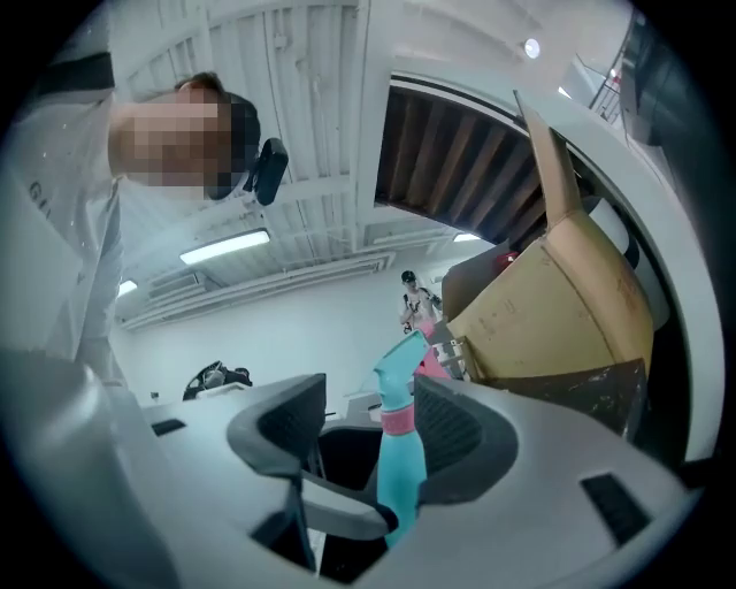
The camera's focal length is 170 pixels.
1. Looking from the camera, how much further away is the spot at pixel column 480, row 250 than the spot at pixel column 339, row 278?
0.47 m.
2. Next: depth of the spot at pixel column 307, row 338 minus depth of the spot at pixel column 393, row 165.
0.98 m.
3. Estimate the camera's range to the spot at pixel column 328, row 186.
1.63 m.
4. More than 6 m between the camera and the spot at pixel column 343, row 312? Return a boolean.
False
5. If I'm looking through this camera, how far away is the spot at pixel column 366, row 238?
2.63 m.
6. What distance is there between the spot at pixel column 393, row 165 and the spot at pixel column 328, row 186?
0.72 m.
